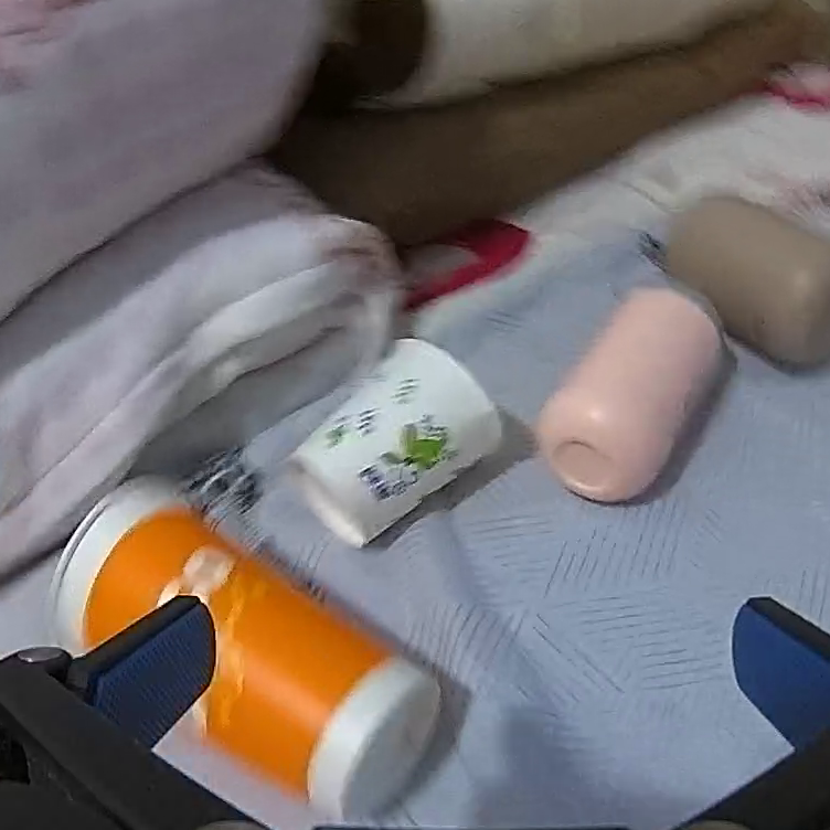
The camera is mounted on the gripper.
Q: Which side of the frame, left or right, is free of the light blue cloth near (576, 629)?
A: left
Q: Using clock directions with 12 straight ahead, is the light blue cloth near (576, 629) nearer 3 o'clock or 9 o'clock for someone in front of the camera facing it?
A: 9 o'clock
